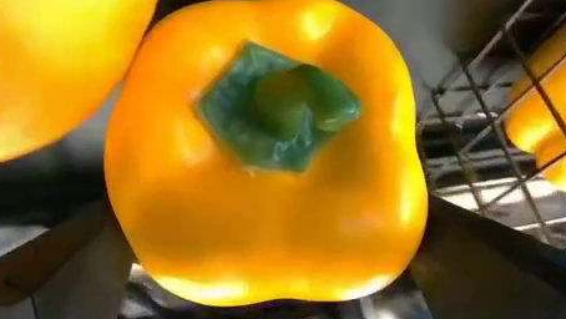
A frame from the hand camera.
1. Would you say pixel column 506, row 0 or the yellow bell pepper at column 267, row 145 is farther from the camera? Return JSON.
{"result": "pixel column 506, row 0"}
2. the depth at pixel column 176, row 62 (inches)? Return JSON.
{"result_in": 3.2}
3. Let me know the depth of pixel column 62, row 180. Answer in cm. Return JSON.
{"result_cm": 19.9}
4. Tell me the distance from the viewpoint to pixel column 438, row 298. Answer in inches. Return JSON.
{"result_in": 3.7}
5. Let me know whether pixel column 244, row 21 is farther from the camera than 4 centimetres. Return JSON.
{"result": true}
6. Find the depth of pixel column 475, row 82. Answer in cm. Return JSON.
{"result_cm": 21.0}
